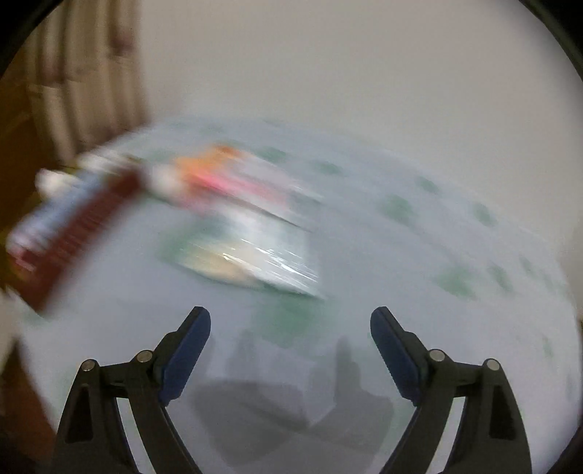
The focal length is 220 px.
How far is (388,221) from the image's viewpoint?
24.6cm

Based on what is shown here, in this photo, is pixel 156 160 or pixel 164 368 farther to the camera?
pixel 156 160

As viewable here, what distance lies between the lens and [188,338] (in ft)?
0.26

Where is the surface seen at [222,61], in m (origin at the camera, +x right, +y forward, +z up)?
(-0.192, 0.438, 0.506)

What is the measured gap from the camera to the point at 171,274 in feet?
0.57

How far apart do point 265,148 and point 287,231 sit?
0.26 metres

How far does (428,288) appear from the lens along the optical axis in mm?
183

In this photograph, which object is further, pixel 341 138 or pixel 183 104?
pixel 183 104

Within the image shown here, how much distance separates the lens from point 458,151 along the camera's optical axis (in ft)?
1.26

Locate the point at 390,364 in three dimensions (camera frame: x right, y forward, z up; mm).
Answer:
(42, 80, -51)

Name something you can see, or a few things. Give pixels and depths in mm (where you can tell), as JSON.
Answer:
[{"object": "tin", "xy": [73, 226]}, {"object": "packet", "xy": [255, 255], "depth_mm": 194}]

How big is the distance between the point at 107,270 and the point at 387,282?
0.27 m

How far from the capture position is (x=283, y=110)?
0.51m

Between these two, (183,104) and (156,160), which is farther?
(183,104)

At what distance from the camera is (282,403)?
11.5 cm

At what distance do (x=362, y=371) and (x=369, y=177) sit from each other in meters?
0.29

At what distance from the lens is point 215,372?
0.407 ft

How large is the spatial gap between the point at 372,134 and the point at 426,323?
1.509ft
